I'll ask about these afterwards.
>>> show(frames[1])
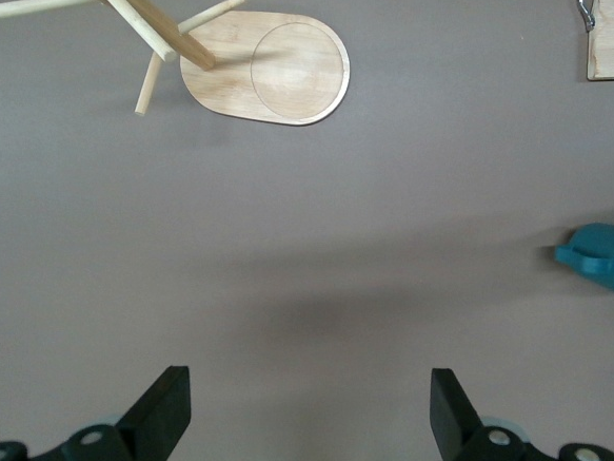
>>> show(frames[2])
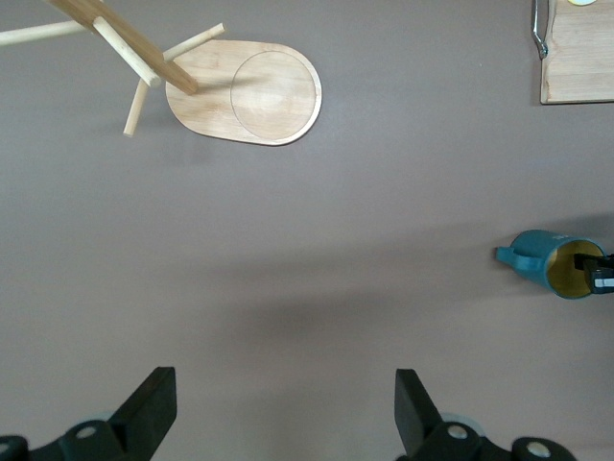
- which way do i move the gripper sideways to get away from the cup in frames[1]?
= left
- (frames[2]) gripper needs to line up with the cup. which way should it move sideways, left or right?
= right
